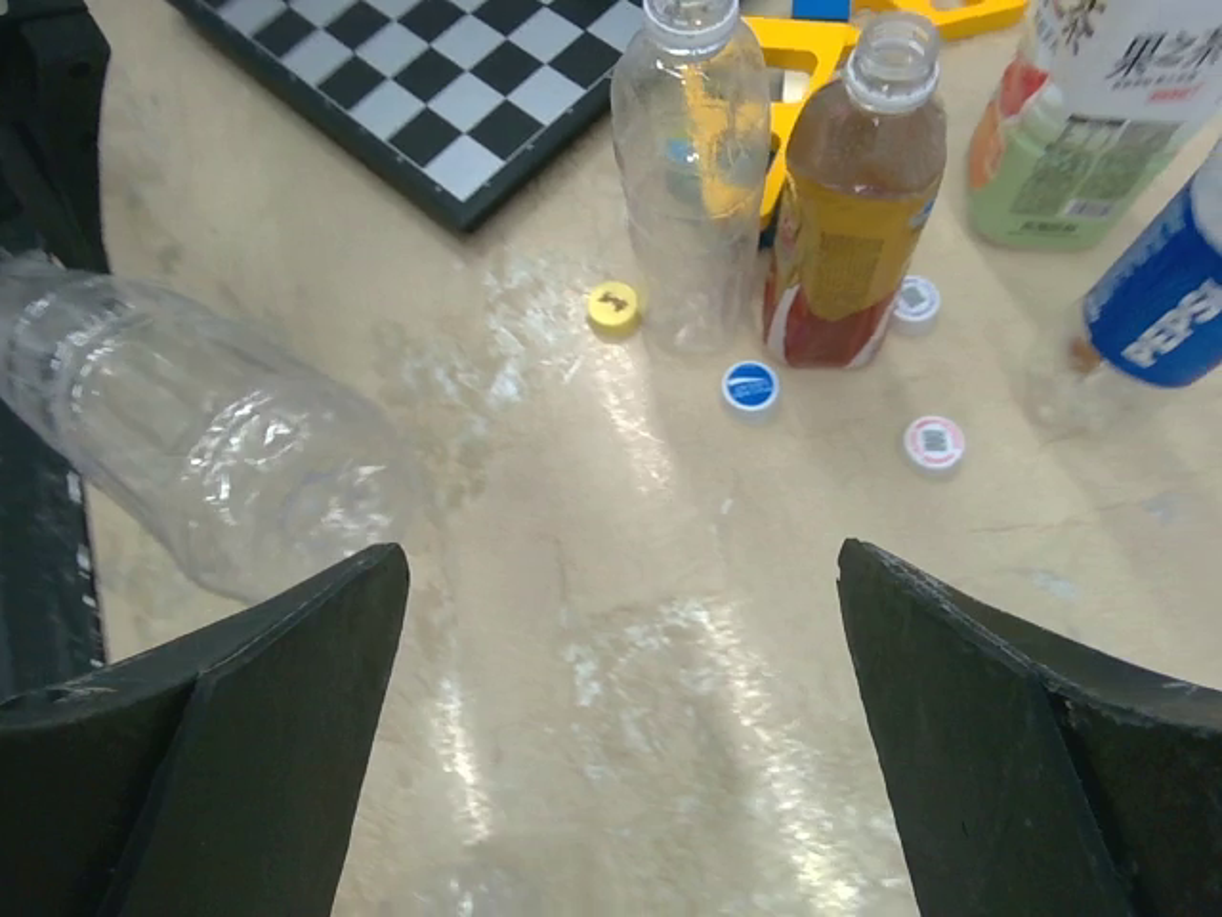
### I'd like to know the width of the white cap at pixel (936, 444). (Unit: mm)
approximately 30 mm

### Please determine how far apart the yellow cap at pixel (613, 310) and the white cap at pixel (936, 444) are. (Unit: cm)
approximately 18.4 cm

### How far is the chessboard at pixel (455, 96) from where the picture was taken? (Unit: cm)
approximately 46.4 cm

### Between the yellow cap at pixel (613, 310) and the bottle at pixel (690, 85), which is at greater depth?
the yellow cap

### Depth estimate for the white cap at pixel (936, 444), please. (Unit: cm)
approximately 37.9 cm

